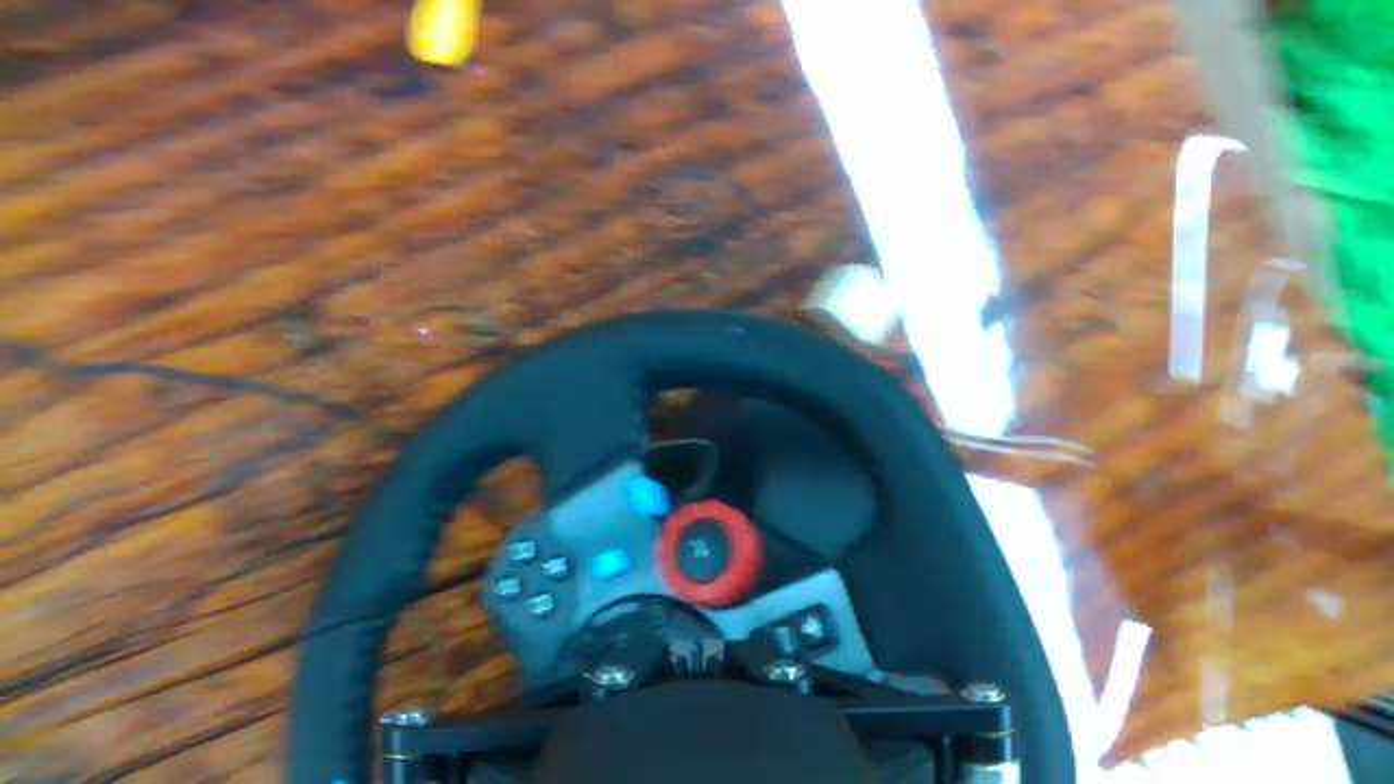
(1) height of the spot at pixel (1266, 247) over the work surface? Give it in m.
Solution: 0.000 m.
